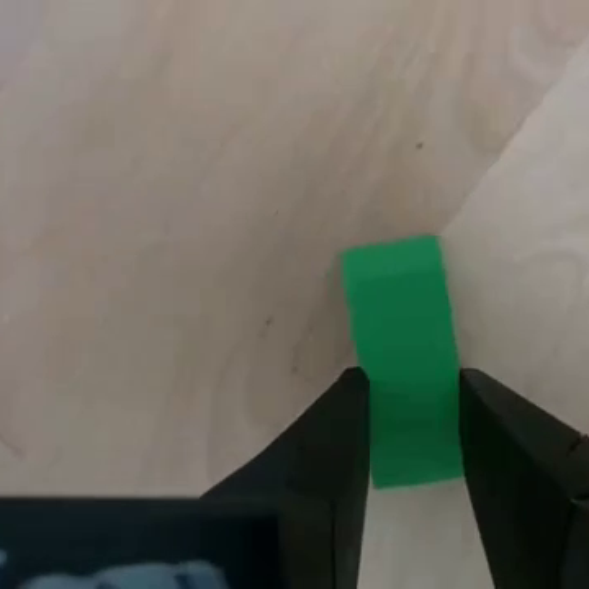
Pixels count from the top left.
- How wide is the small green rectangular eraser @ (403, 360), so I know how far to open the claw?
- 0.7 in
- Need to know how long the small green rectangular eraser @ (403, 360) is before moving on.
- 1.9 in
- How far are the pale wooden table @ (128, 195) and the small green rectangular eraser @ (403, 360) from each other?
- 2.7 in
